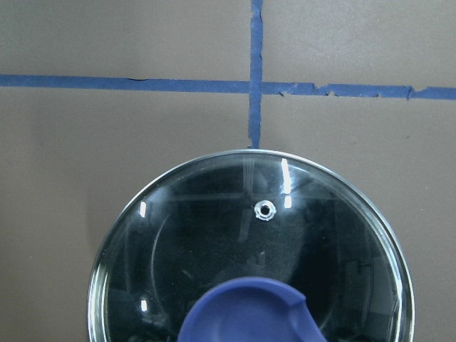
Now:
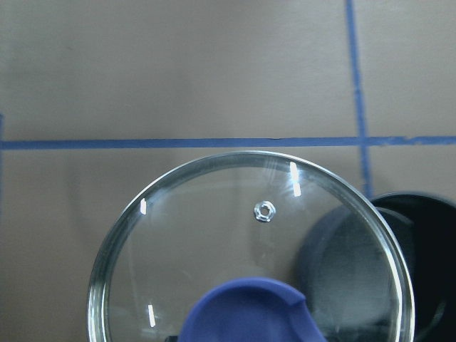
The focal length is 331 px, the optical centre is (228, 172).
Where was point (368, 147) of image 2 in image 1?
[262, 96]
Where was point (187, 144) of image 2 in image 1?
[23, 82]
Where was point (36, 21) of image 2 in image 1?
out of view
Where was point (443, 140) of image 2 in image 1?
[365, 91]
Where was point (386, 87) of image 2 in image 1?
[295, 15]
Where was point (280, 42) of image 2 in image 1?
out of view
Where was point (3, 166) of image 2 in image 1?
out of view
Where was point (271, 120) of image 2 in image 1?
[136, 54]
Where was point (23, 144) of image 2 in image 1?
out of view
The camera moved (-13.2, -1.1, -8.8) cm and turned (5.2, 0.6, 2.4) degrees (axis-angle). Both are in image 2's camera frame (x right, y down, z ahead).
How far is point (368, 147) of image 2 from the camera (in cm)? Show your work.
Same point in image 1: (262, 96)
Lens distortion: small
With the camera's turn undone = (262, 96) rotated by (-5.2, -0.6, -2.4) degrees = (255, 126)
Shift in x = 255 - 368 = -113 px
Pixels from centre = 255 - 228 = 27 px
Depth = (focal length * move right - pixels from centre * move ahead) / shift = (331 * (-13.2) - 27 * (-8.8)) / (-113) = (-4369.2 - (-237.6)) / (-113) = -4131.6 / (-113) = 36.6 cm
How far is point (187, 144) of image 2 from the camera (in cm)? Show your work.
Same point in image 1: (23, 82)
Lens distortion: small
With the camera's turn undone = (23, 82) rotated by (-5.2, -0.6, -2.4) degrees = (19, 122)
Shift in x = 19 - 187 = -168 px
Pixels from centre = 19 - 228 = -209 px
Depth = (focal length * move right - pixels from centre * move ahead) / shift = (331 * (-13.2) - (-209) * (-8.8)) / (-168) = (-4369.2 - 1839.2) / (-168) = -6208.4 / (-168) = 37.0 cm
